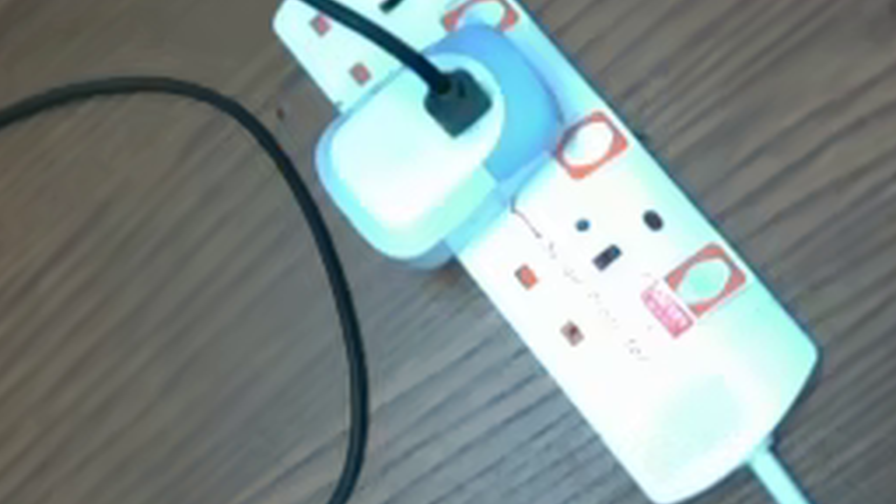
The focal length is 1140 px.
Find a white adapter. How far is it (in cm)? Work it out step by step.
Pixel: (540, 197)
Opposite edges: (578, 406), (744, 261)
Apparent size = sqrt((744 - 578)**2 + (406 - 261)**2) = 220 px
True size ~ 6.5 cm
Depth = focal length * true size / apparent size = 1140 * 6.5 / 220 = 33.7 cm
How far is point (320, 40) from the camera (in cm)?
37.0
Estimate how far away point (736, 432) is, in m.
0.33
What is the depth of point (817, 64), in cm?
35.2
